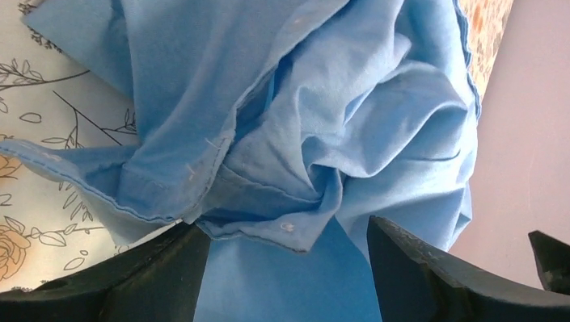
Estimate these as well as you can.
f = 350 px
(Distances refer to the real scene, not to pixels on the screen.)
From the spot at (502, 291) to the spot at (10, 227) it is 17.2 centimeters.
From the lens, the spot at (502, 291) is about 6.1 centimeters away.
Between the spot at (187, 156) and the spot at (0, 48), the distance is 7.6 centimeters.
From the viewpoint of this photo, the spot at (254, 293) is 19.9 centimeters away.
